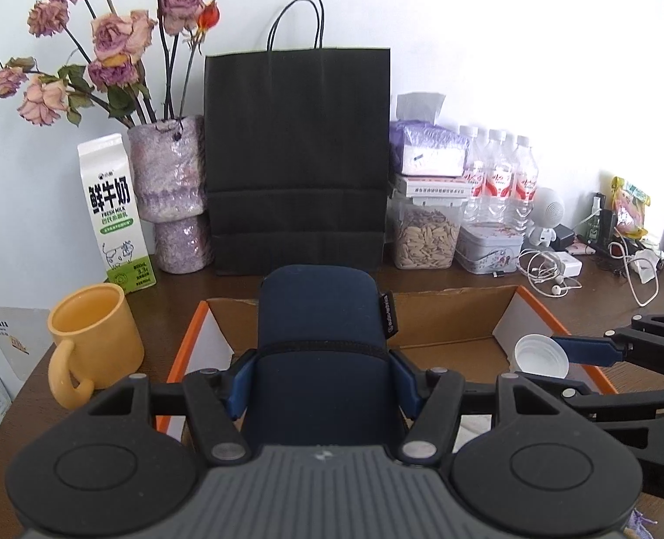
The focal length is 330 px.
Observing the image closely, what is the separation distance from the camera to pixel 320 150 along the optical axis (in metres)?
0.411

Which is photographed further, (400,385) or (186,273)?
(186,273)

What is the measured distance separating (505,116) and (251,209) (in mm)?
481

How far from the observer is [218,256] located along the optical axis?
18.35 inches

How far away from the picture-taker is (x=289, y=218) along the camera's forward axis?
1.471 ft

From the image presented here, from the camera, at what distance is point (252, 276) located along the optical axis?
0.478 metres

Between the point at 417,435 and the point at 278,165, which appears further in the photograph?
the point at 278,165

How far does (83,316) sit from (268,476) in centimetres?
34.9

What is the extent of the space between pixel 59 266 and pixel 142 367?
515 millimetres

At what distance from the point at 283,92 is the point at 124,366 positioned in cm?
37.5

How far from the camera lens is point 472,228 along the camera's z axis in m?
0.489

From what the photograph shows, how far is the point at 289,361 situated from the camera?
122 mm

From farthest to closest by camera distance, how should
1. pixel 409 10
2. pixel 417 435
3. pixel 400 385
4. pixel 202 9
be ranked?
pixel 409 10, pixel 202 9, pixel 400 385, pixel 417 435

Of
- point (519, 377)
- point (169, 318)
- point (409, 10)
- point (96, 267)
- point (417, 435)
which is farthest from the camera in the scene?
point (96, 267)

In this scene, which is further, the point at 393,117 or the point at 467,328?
the point at 393,117

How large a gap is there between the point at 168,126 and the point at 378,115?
27.5cm

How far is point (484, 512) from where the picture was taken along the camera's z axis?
39 millimetres

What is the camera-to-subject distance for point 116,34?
0.226m

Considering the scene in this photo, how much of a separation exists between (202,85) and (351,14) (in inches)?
10.45

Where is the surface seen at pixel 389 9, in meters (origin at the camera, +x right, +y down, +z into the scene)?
(0.097, -0.427, 0.403)

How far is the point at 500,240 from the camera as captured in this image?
0.463 metres

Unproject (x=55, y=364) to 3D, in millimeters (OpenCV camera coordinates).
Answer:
(-238, 81, 196)

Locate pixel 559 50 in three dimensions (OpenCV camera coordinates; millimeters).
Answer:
(466, -448, 423)
